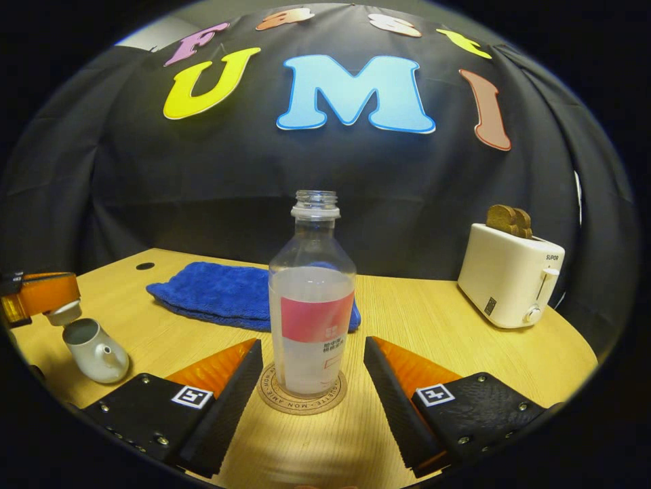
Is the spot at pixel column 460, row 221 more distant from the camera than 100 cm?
No
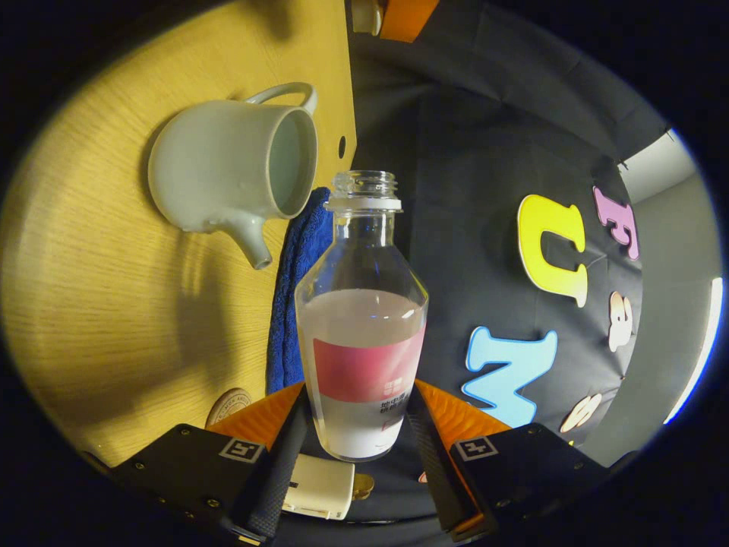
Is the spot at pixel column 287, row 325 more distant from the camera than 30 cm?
No
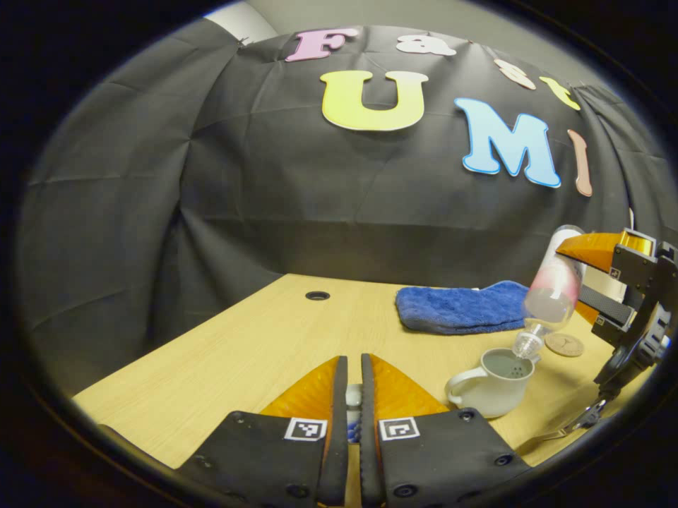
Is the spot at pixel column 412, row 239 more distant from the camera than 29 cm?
Yes
